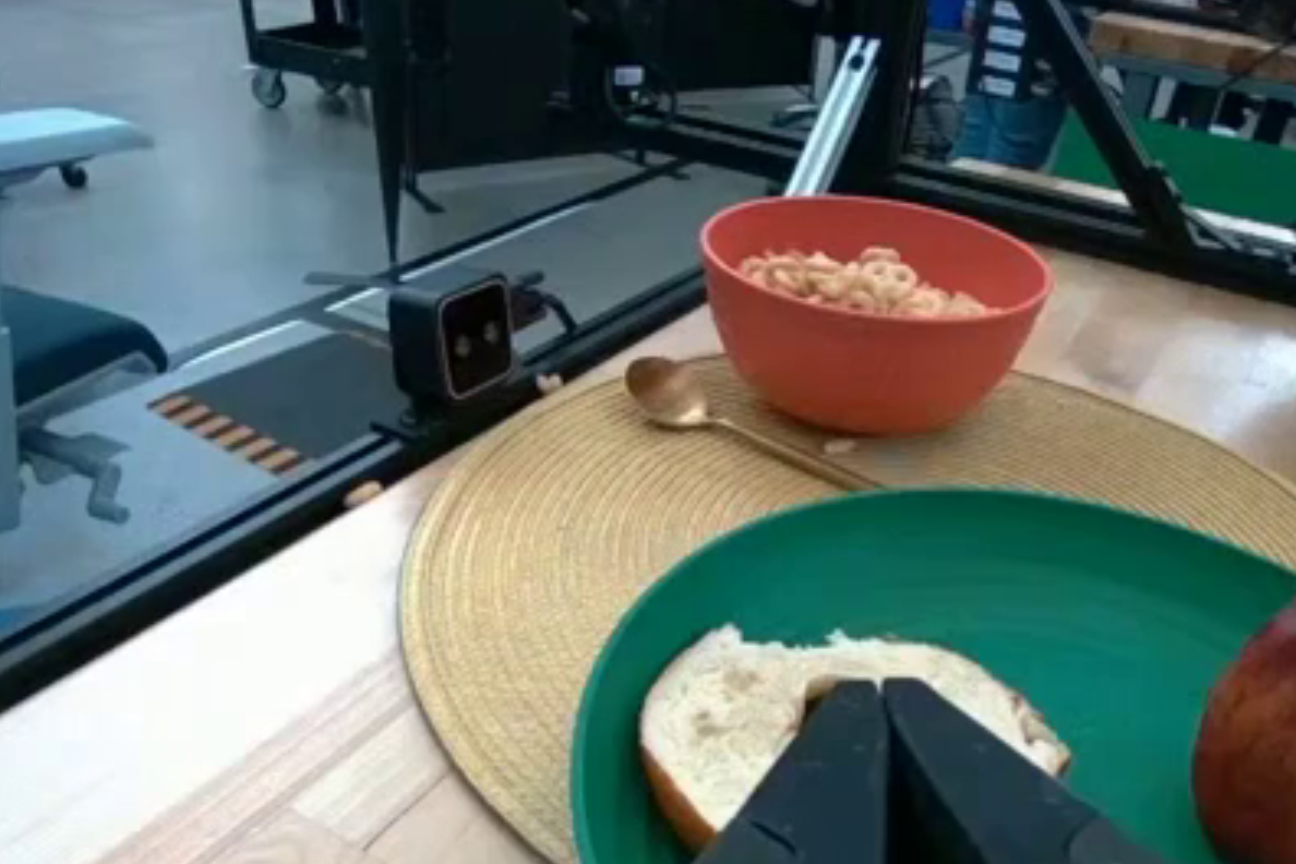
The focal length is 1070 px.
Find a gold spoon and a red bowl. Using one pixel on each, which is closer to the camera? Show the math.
Gold spoon: pixel (662, 384), depth ≈ 46.1 cm
Red bowl: pixel (875, 374), depth ≈ 40.7 cm
Compare the depths: 40.7 < 46.1
Closer to the camera: red bowl
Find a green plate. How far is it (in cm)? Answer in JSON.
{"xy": [1101, 603], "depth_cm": 35.5}
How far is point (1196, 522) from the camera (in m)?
0.432
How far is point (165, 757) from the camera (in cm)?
29.1
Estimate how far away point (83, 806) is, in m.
0.275
